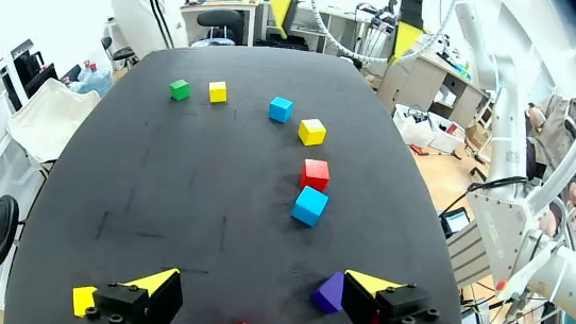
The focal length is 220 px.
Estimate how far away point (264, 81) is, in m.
0.460
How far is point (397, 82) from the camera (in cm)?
151.9
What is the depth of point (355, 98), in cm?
45.6
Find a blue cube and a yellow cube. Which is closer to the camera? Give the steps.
Blue cube: at (310, 203), depth ≈ 24.4 cm
Yellow cube: at (310, 133), depth ≈ 32.0 cm
Depths: 24.4 < 32.0
Closer: blue cube
